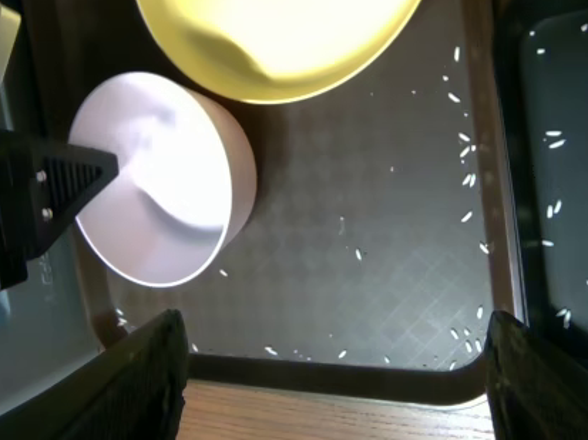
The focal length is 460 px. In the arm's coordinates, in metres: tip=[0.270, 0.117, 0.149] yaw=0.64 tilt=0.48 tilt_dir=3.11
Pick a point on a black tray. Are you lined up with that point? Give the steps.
Black tray: at (554, 98)
Going straight down, the gripper lands at: (447, 212)
Error right in the picture ≈ 0.047 m
Error up in the picture ≈ 0.058 m
Picture right, in the arm's axes = (cos(yaw), sin(yaw)) = (cos(0.64), sin(0.64)) = (0.802, 0.597)
Picture up, in the arm's axes = (-sin(yaw), cos(yaw)) = (-0.597, 0.802)
Move = error right × picture right + error up × picture up = 0.047 × (0.802, 0.597) + 0.058 × (-0.597, 0.802) = (0.003, 0.075) m
New position = tip + move = (0.270, 0.117) + (0.003, 0.075) = (0.273, 0.192) m
Length of the move = √(0.003² + 0.075²) = 0.075 m
Lined up (within 0.02 m)? 0.075 ≥ 0.02, so no
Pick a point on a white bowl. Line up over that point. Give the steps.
White bowl: at (158, 224)
Going straight down, the gripper lands at: (447, 212)
Error right in the picture ≈ -0.184 m
Error up in the picture ≈ -0.021 m
Picture right, in the arm's axes = (cos(yaw), sin(yaw)) = (cos(0.64), sin(0.64)) = (0.802, 0.597)
Picture up, in the arm's axes = (-sin(yaw), cos(yaw)) = (-0.597, 0.802)
Move = error right × picture right + error up × picture up = -0.184 × (0.802, 0.597) + (-0.021) × (-0.597, 0.802) = (-0.135, -0.127) m
New position = tip + move = (0.270, 0.117) + (-0.135, -0.127) = (0.135, -0.010) m
Length of the move = √((-0.135)² + (-0.127)²) = 0.185 m
Lined up before the move (within 0.02 m)? 0.185 ≥ 0.02, so no
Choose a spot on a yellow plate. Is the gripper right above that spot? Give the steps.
Yellow plate: at (275, 4)
Going straight down, the gripper lands at: (447, 212)
Error right in the picture ≈ -0.097 m
Error up in the picture ≈ 0.111 m
Picture right, in the arm's axes = (cos(yaw), sin(yaw)) = (cos(0.64), sin(0.64)) = (0.802, 0.597)
Picture up, in the arm's axes = (-sin(yaw), cos(yaw)) = (-0.597, 0.802)
Move = error right × picture right + error up × picture up = -0.097 × (0.802, 0.597) + 0.111 × (-0.597, 0.802) = (-0.144, 0.031) m
New position = tip + move = (0.270, 0.117) + (-0.144, 0.031) = (0.126, 0.148) m
Length of the move = √((-0.144)² + 0.031²) = 0.147 m
Lined up (within 0.02 m)? 0.147 ≥ 0.02, so no
